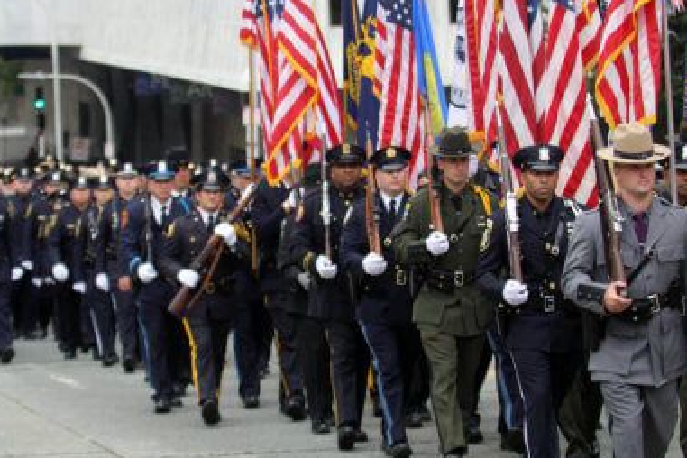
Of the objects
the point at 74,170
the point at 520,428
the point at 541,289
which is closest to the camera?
the point at 541,289

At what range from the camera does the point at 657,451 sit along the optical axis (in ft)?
33.6

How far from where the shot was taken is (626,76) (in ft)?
40.0

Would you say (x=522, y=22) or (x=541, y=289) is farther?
(x=522, y=22)

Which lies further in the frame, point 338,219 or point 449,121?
point 449,121

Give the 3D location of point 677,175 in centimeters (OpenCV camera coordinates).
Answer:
(181, -29, 1153)

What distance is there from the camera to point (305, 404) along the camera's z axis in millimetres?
16461

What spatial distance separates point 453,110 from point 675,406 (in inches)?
322

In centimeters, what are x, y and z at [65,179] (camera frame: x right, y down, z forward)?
(-348, -62, 2673)

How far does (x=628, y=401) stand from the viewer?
10022 millimetres

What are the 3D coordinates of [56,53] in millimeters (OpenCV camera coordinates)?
(-9182, -5632, 68317)

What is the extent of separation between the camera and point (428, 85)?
57.4ft

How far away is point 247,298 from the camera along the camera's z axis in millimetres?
17486

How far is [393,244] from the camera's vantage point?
13.0m

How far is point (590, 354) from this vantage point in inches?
402

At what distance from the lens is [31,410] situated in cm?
1743

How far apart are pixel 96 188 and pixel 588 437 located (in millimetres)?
11367

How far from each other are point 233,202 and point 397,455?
572 cm

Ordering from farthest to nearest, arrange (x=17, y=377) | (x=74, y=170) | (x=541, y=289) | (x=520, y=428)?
(x=74, y=170) → (x=17, y=377) → (x=520, y=428) → (x=541, y=289)

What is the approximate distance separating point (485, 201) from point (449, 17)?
39.3 m

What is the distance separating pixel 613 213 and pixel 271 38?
853cm

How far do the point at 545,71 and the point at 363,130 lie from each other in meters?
4.17

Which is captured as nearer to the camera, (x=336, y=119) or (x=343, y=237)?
(x=343, y=237)
